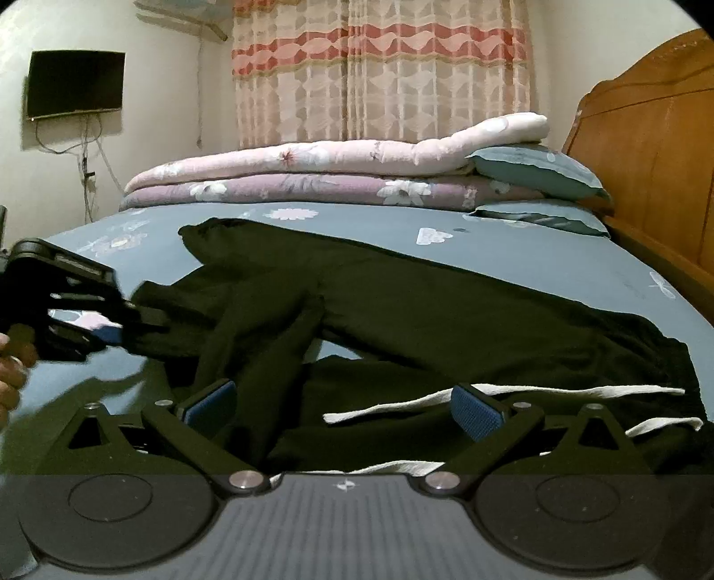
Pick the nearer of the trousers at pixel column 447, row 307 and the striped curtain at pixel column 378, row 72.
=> For the trousers at pixel column 447, row 307 versus the striped curtain at pixel column 378, row 72, closer to the camera is the trousers.
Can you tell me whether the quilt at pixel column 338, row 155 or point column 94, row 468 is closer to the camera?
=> Of the quilt at pixel column 338, row 155 and point column 94, row 468, the shallower in depth is point column 94, row 468.
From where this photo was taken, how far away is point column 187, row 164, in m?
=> From the lens, point column 187, row 164 is about 1.194m away.
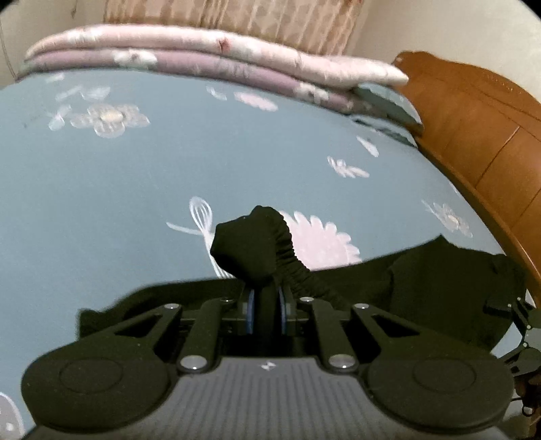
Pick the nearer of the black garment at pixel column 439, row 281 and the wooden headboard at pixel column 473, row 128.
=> For the black garment at pixel column 439, row 281 versus the wooden headboard at pixel column 473, row 128, closer to the camera is the black garment.
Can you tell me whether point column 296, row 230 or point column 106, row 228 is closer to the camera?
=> Of point column 296, row 230 and point column 106, row 228, the shallower in depth is point column 106, row 228.
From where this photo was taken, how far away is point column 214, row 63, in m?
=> From the lens, point column 214, row 63 is about 0.798m away.
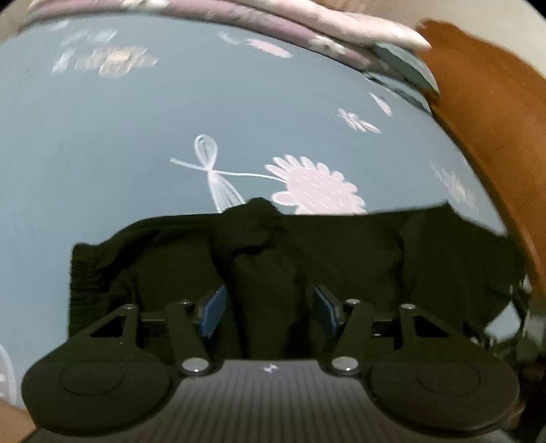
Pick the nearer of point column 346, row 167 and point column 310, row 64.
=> For point column 346, row 167 versus point column 310, row 64, closer to the camera is point column 346, row 167.
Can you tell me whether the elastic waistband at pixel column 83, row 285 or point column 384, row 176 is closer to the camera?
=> Of the elastic waistband at pixel column 83, row 285 and point column 384, row 176, the shallower in depth is the elastic waistband at pixel column 83, row 285.
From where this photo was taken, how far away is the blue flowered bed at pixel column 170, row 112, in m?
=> From the lens, the blue flowered bed at pixel column 170, row 112 is about 0.299m away.
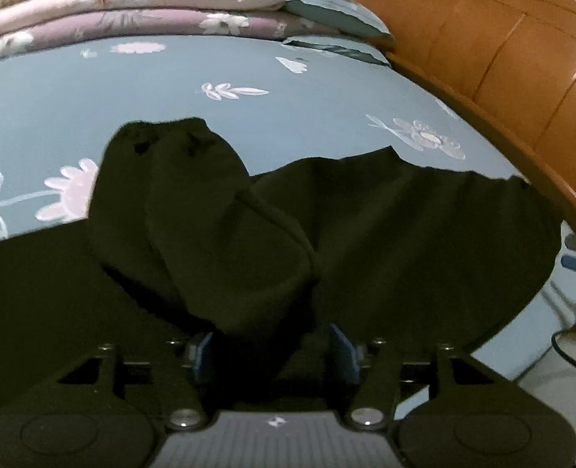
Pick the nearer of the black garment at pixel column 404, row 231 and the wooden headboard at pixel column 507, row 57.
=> For the black garment at pixel column 404, row 231 versus the wooden headboard at pixel column 507, row 57, closer to the camera is the black garment.
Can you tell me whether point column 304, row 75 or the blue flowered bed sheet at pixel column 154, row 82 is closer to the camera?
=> Of point column 304, row 75 and the blue flowered bed sheet at pixel column 154, row 82, the shallower in depth is the blue flowered bed sheet at pixel column 154, row 82.
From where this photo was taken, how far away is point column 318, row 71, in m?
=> From the lens, point column 318, row 71 is about 0.685m away.
